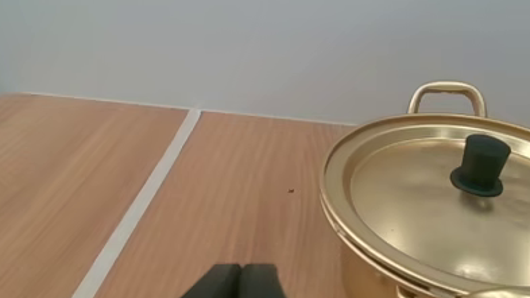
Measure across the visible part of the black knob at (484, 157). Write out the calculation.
Actual span ≈ 3.1 cm
Opposite edges: (472, 194), (492, 136)
Span in pixels = √((492 − 472)² + (194 − 136)²) = 61 px
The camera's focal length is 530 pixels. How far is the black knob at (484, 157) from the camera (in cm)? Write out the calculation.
Distance from the camera = focal length × actual span / span in pixels = 530 × 3.1 / 61 = 26.9 cm
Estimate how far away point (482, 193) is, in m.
0.27
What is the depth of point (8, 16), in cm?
47.8
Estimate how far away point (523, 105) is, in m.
0.47
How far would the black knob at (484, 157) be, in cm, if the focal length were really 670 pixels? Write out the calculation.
Distance from the camera = focal length × actual span / span in pixels = 670 × 3.1 / 61 = 34.0 cm
